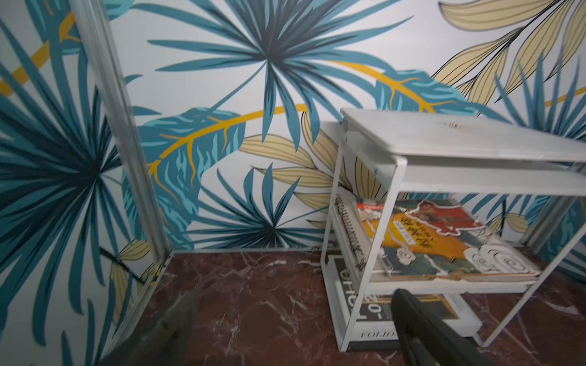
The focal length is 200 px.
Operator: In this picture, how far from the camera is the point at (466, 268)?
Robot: 31.0 centimetres.
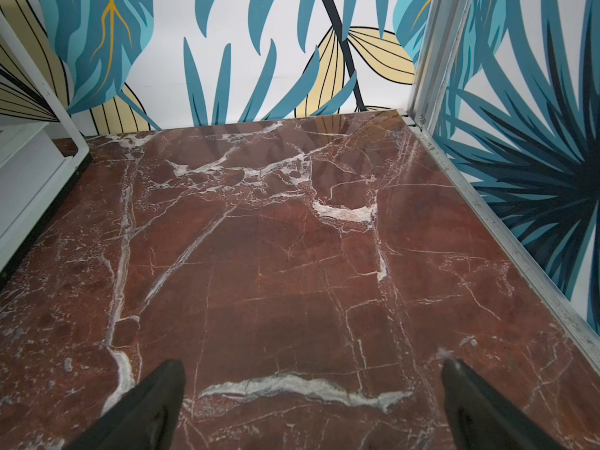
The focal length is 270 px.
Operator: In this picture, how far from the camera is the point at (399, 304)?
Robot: 20.6 centimetres.
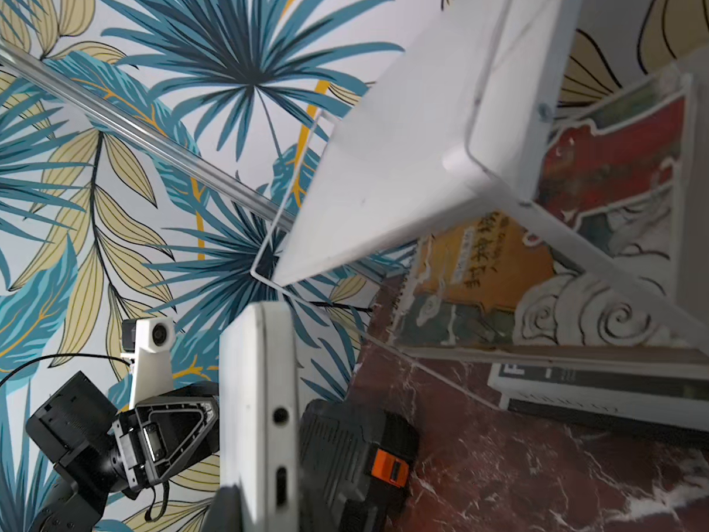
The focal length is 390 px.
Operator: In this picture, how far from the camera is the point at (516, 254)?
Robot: 35.5 centimetres.
